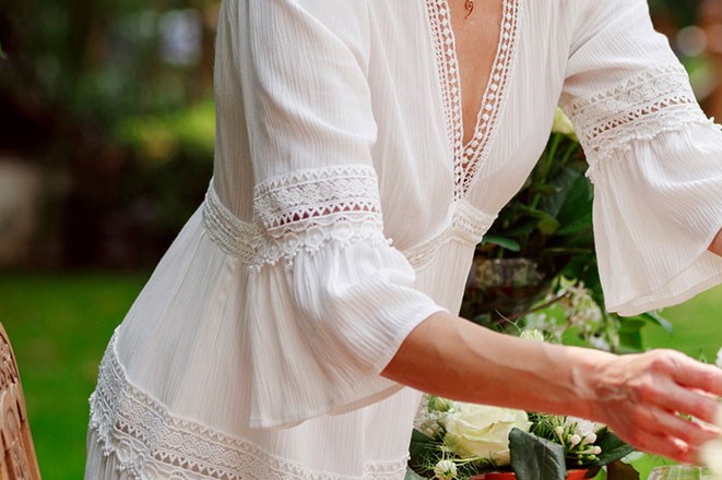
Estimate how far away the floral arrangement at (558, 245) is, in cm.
226.0
